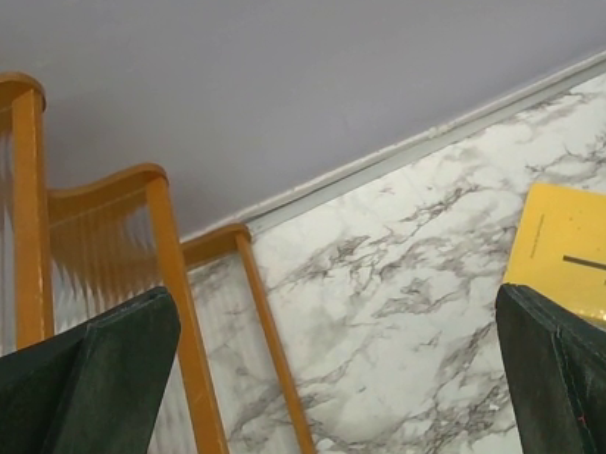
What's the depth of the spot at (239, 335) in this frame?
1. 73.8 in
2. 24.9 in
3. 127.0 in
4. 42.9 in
2.
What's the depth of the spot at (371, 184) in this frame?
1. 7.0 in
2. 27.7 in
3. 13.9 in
2.
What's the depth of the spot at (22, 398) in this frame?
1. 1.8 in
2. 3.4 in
2.
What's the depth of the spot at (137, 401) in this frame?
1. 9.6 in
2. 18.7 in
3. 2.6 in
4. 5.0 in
4.
